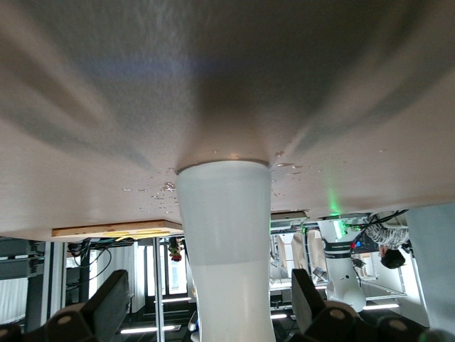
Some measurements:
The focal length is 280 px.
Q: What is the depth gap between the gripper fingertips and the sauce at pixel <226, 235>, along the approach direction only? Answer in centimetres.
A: 1 cm
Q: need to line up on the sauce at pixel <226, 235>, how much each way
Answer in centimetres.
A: right: 1 cm; up: 2 cm
